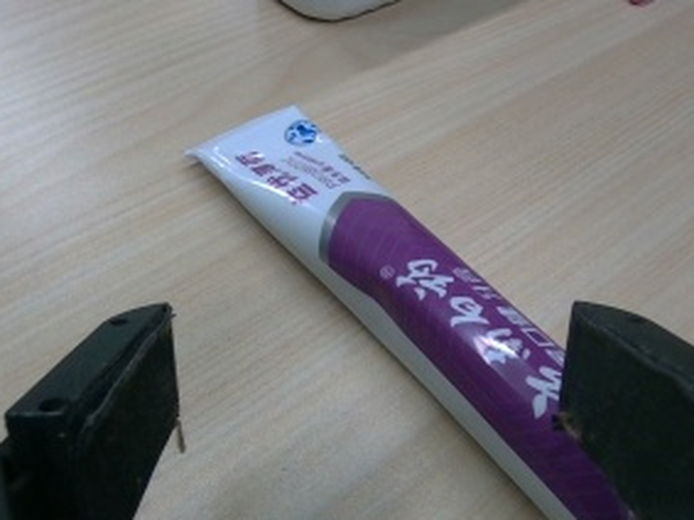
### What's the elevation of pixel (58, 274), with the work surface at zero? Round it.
0.00 m

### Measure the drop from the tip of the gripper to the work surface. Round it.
0.03 m

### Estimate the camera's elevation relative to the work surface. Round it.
0.13 m

